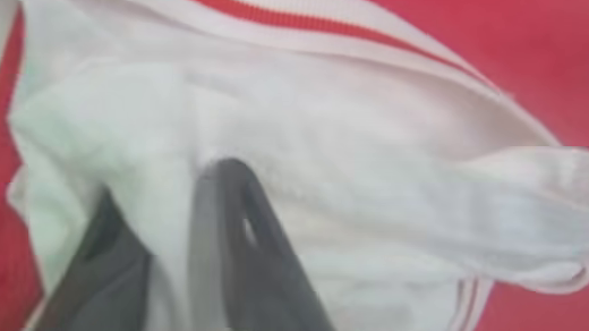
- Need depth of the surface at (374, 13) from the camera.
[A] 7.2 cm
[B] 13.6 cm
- B
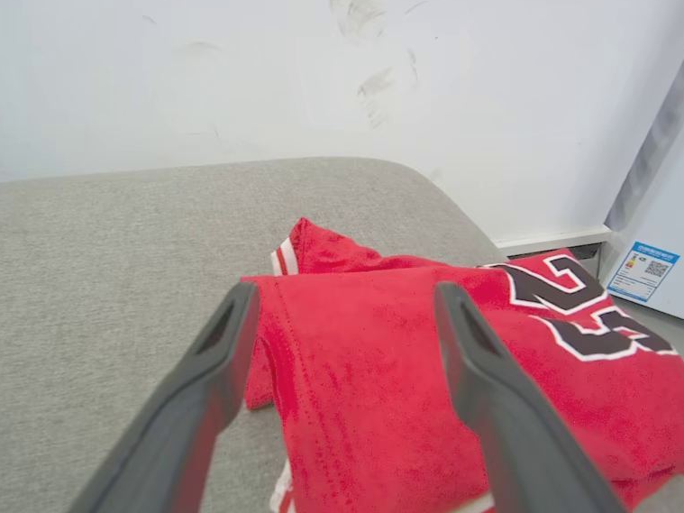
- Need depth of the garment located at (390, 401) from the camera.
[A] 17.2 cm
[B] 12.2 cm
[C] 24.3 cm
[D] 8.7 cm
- A
